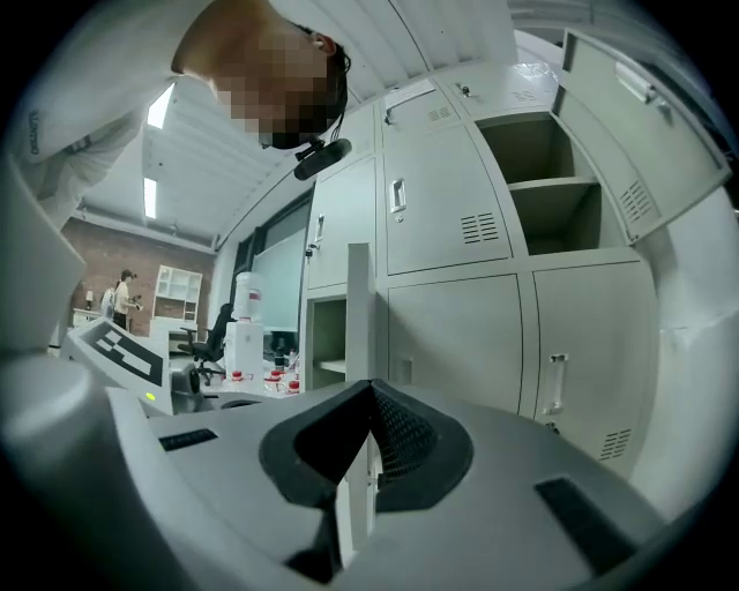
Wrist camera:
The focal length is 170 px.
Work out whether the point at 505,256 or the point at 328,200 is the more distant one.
point at 328,200
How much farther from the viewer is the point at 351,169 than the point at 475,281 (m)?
0.229
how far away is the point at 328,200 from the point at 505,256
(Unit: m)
0.555
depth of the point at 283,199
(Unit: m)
2.243
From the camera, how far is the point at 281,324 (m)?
2.010
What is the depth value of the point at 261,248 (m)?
2.837
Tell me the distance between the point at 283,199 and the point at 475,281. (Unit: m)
2.804
